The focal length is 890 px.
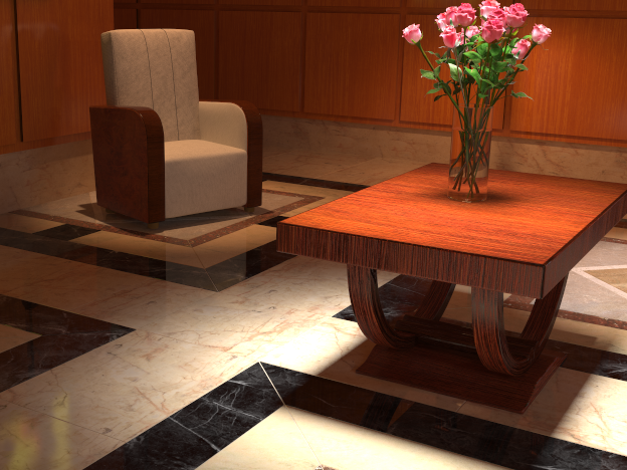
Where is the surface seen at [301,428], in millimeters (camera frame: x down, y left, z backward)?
(523, 32, -2417)

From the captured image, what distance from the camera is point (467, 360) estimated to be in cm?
281

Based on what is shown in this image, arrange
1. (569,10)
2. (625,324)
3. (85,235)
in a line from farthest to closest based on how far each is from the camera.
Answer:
(569,10), (85,235), (625,324)

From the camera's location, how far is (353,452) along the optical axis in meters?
2.30

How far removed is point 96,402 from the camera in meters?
2.51

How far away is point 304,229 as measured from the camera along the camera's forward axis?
2391mm

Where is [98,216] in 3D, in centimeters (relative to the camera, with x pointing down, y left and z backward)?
(-10, 114, -466)

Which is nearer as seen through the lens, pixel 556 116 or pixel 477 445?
pixel 477 445

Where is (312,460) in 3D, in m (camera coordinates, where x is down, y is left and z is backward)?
(0.57, 0.00, -2.25)

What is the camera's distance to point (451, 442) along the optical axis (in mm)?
2379

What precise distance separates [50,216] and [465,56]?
2.71 metres

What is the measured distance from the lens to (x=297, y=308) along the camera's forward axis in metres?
3.35

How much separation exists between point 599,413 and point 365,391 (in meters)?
0.66

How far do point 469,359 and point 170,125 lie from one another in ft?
8.34

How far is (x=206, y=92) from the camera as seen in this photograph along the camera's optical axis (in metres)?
7.29

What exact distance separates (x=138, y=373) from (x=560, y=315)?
1604 millimetres

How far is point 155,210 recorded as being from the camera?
4.37 m

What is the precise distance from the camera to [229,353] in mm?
2908

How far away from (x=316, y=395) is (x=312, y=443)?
296mm

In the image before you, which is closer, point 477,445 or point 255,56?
point 477,445

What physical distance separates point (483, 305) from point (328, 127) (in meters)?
4.65

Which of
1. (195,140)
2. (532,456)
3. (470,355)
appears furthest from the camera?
(195,140)

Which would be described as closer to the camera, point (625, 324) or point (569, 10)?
point (625, 324)
